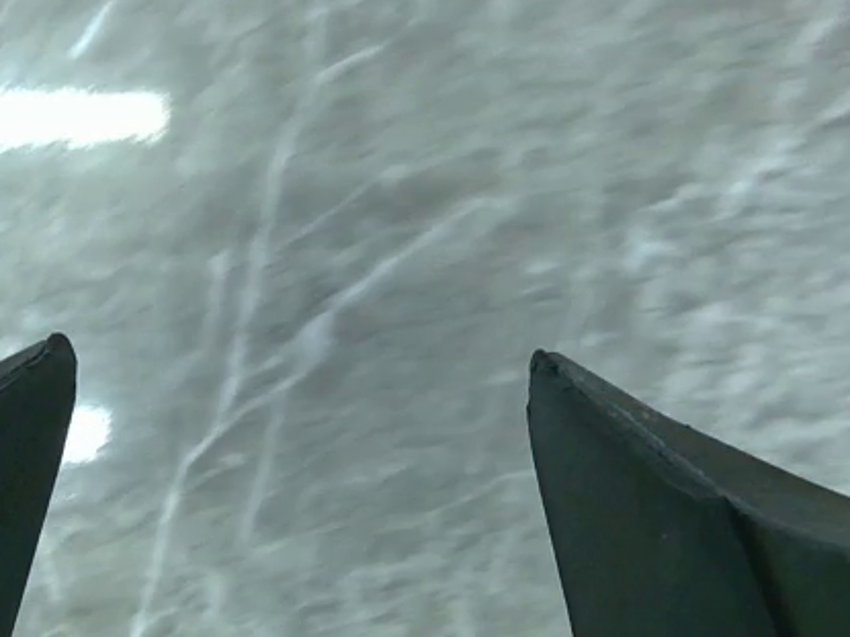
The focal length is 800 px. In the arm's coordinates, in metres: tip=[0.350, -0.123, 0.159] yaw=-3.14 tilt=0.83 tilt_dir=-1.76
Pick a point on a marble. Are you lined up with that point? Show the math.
Marble: at (390, 80)
Going straight down, the gripper lands at: (235, 289)
Gap right in the picture ≈ 0.056 m
Gap up in the picture ≈ 0.077 m
Picture right, in the arm's axes = (cos(yaw), sin(yaw)) = (cos(-3.14), sin(-3.14)) = (-1.000, -0.002)
Picture up, in the arm's axes = (-sin(yaw), cos(yaw)) = (0.002, -1.000)
Move = gap right · picture right + gap up · picture up = 0.056 · (-1.000, -0.002) + 0.077 · (0.002, -1.000) = (-0.056, -0.077) m
Target = tip + move = (0.350, -0.123) + (-0.056, -0.077) = (0.294, -0.200) m
Length of the move = √((-0.056)² + (-0.077)²) = 0.095 m
Lined up (within 0.02 m)? 0.095 ≥ 0.02, so no
